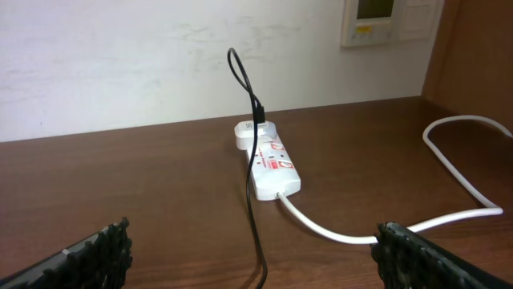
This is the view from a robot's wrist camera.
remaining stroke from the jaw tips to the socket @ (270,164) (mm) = 271
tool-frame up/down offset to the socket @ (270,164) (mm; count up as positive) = -119
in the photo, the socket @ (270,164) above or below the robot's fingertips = above
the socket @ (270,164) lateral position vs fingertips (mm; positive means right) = 23
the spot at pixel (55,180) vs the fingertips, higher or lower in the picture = higher
